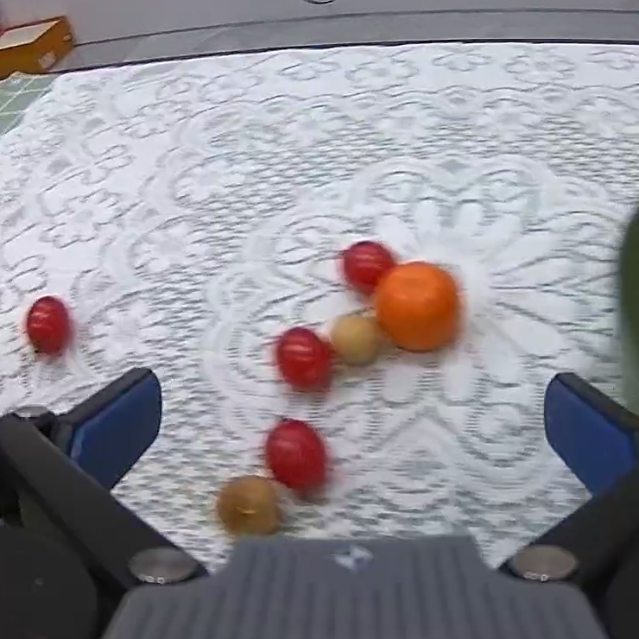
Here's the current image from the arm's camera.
- If the orange at pixel <419, 296> were moved to the other side of the red tomato at pixel <300, 354>, which way would it travel in the picture, right or left?
= left
- If the red tomato at pixel <300, 354> drifted to the left in the image and the orange at pixel <419, 296> didn't move, would the two get closer horizontally?
= no
